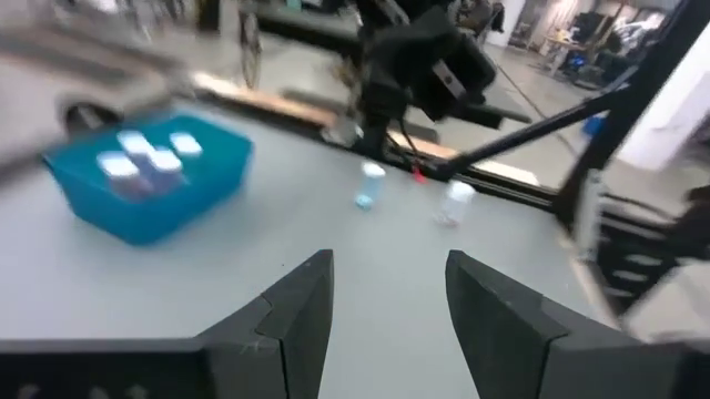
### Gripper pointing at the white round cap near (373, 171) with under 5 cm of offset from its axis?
no

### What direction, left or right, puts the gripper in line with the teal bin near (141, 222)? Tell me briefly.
From what I can see, left.

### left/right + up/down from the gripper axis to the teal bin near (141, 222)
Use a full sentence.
Move the gripper 22.5 cm to the left and 8.3 cm down.

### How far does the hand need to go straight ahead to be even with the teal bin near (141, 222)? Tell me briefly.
22.7 cm in the pointing direction.

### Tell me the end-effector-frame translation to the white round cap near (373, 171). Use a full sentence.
Go 0.9 cm to the right, 7.5 cm down and 39.3 cm forward.

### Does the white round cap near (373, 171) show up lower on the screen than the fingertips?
No.

